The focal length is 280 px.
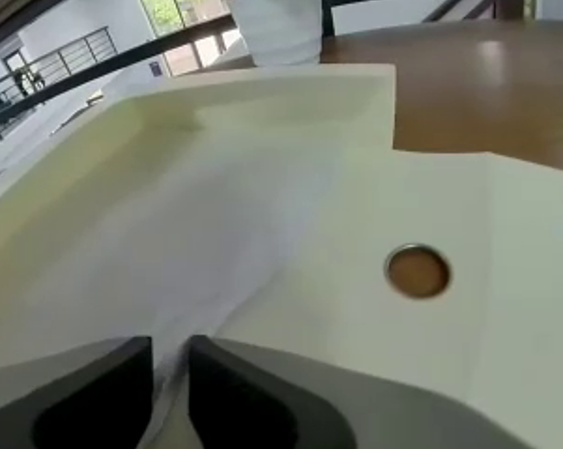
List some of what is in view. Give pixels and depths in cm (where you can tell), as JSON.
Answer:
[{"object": "paper", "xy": [201, 201], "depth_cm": 16.8}, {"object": "folder", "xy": [173, 369]}]

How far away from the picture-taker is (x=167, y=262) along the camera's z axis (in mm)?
137

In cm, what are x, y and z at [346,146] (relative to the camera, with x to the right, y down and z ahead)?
(4.3, -4.9, 18.7)

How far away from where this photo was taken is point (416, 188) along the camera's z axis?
157 mm

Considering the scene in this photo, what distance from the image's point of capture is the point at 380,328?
112mm

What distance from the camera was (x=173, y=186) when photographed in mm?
178

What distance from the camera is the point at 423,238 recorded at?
0.446 ft

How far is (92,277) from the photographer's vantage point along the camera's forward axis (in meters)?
0.127

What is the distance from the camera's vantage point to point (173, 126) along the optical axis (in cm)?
22.2

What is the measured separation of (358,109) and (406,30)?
33.9 cm

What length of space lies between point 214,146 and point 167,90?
0.056 m

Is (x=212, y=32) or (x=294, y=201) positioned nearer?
(x=294, y=201)

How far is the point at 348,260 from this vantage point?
0.133 m

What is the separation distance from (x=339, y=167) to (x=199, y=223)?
0.090 metres

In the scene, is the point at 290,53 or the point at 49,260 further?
the point at 290,53

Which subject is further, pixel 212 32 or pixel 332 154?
pixel 212 32

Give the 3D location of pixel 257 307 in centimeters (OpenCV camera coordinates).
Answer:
(-0.9, 3.6, 12.2)

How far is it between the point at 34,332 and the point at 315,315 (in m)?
0.138
